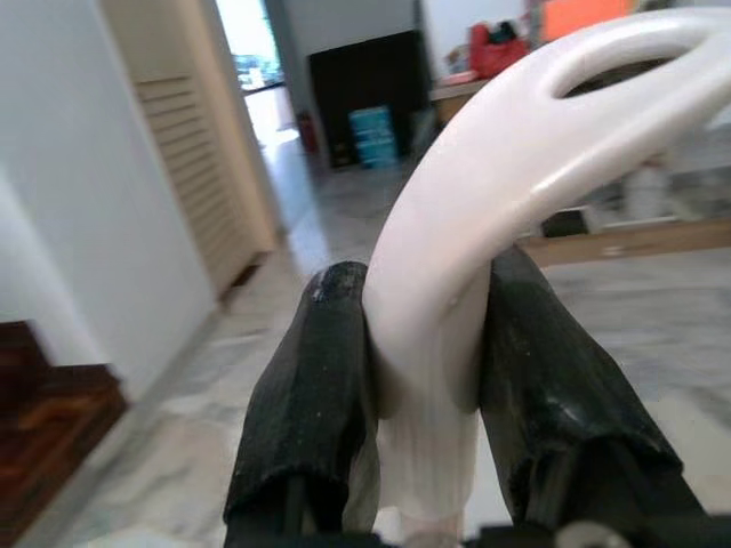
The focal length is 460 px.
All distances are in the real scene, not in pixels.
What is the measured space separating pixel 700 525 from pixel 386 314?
8.3cm

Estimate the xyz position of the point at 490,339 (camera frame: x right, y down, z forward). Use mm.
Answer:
(19, 11, 69)

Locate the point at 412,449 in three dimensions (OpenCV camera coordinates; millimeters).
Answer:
(9, 34, 87)

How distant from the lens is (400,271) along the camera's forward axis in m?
0.07

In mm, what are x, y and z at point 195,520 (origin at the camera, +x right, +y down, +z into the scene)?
(-363, 539, 977)

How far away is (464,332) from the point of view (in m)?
0.07

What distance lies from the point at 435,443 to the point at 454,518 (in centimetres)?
3.6

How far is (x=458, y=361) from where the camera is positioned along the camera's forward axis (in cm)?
7.0

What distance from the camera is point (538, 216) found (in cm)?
6.3

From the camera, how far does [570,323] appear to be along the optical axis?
6.6 centimetres

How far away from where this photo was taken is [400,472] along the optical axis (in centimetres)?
9.2

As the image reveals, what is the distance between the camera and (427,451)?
3.43 inches

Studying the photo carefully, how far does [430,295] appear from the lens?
0.06 metres

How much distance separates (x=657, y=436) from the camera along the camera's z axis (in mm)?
78

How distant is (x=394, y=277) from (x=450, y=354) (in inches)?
0.58
